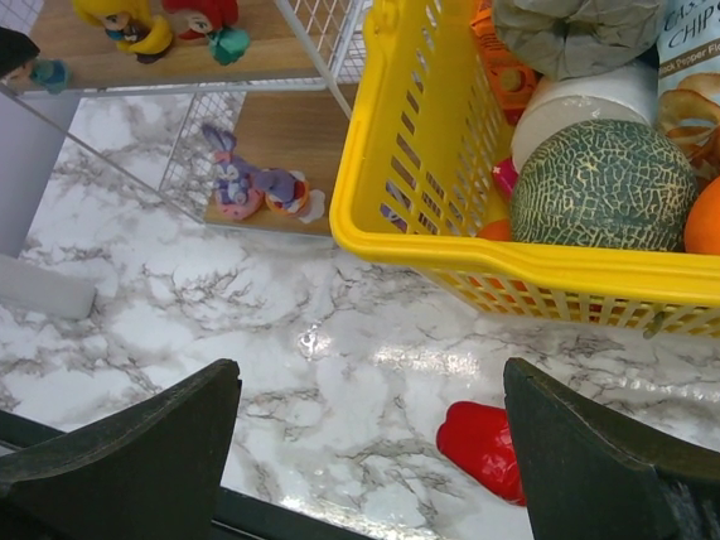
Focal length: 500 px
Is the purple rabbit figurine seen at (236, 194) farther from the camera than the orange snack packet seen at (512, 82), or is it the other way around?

the purple rabbit figurine

